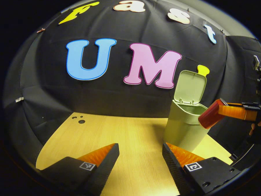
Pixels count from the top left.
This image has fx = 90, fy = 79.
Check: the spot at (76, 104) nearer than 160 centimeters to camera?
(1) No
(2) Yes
(2) Yes
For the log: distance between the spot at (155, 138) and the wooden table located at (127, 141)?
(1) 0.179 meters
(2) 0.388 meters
(1) 0.179 meters
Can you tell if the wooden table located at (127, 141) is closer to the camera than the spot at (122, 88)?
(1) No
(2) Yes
(2) Yes
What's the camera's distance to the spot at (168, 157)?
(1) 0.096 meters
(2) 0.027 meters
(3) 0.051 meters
(1) 0.096 meters
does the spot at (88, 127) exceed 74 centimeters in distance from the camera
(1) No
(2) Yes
(1) No
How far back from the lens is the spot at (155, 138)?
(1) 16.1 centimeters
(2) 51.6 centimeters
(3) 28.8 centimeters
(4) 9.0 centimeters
(2) 51.6 centimeters
